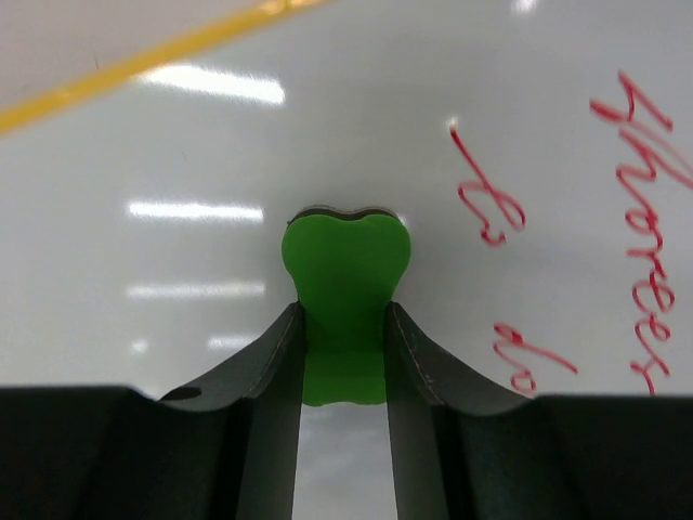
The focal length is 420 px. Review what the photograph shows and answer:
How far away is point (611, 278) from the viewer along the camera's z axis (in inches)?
5.91

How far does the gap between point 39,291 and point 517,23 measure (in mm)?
184

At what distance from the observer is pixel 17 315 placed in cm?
15.7

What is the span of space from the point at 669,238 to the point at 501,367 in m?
0.074

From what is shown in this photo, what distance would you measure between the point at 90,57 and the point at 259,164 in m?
0.058

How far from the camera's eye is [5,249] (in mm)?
147

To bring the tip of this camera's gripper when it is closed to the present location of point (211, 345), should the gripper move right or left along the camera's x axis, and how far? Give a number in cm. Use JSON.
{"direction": "left", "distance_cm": 5.1}

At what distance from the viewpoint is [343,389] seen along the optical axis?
0.509 feet

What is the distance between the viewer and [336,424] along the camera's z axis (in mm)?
173

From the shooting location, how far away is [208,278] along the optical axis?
0.496 ft

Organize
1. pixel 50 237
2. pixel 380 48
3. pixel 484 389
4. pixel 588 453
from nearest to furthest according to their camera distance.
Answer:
pixel 588 453 < pixel 484 389 < pixel 380 48 < pixel 50 237

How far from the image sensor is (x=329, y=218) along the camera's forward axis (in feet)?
0.437

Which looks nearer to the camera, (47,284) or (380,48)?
(380,48)

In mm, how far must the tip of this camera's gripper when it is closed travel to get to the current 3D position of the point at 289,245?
33

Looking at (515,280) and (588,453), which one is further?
(515,280)

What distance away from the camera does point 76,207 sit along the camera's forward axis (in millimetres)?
142

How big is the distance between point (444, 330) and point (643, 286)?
0.073 metres

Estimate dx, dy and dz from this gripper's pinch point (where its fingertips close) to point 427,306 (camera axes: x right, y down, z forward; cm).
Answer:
(3.0, -0.3, 0.5)

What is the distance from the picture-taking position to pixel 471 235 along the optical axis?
0.145 meters

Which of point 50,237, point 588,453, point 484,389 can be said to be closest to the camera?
point 588,453

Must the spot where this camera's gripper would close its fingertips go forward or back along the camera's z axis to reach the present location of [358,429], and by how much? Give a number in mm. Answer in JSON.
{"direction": "forward", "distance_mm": 26}

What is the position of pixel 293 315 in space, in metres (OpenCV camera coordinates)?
(-0.017, 0.016, 0.135)

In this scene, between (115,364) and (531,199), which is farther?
(115,364)

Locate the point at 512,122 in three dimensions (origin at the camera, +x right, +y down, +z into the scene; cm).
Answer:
(5.2, -4.5, 13.2)

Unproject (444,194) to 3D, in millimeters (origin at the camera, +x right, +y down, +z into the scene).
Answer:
(32, -24, 140)

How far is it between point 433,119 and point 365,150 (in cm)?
2.3
